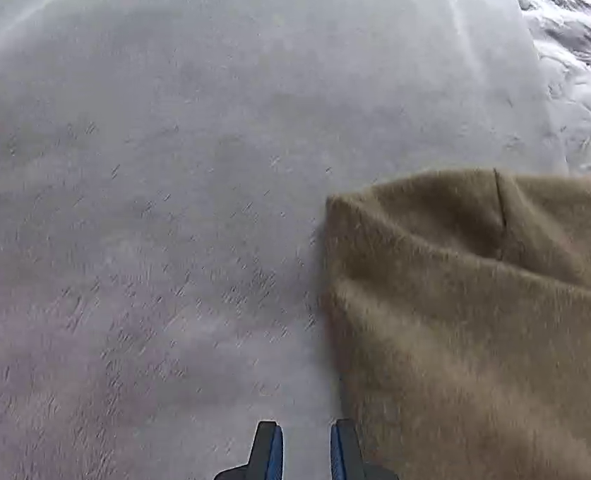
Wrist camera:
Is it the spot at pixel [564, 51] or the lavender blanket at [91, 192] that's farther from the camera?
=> spot at pixel [564, 51]
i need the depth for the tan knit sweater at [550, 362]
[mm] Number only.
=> 154
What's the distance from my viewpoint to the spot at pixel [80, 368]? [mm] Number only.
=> 134
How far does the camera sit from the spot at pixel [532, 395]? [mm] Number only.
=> 146
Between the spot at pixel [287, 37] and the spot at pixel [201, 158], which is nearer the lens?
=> spot at pixel [201, 158]
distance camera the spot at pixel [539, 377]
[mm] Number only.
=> 150
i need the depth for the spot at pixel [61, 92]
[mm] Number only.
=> 184
